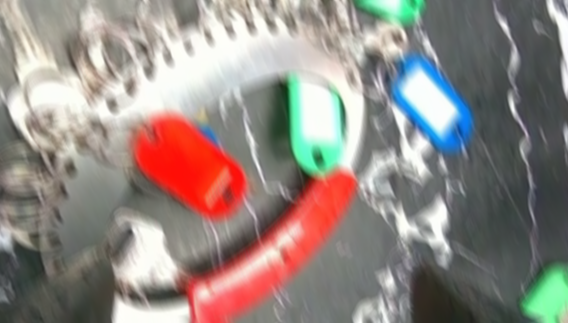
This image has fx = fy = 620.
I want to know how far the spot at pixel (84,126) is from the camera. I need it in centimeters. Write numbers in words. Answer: nineteen centimetres
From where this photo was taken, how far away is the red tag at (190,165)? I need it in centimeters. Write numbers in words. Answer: twenty-one centimetres
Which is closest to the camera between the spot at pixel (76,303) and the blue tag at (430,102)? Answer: the spot at pixel (76,303)
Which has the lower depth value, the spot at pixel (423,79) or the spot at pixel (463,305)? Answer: the spot at pixel (463,305)
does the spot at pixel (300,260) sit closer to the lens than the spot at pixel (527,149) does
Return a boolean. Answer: true
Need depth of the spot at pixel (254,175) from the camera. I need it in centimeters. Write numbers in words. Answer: twenty-three centimetres
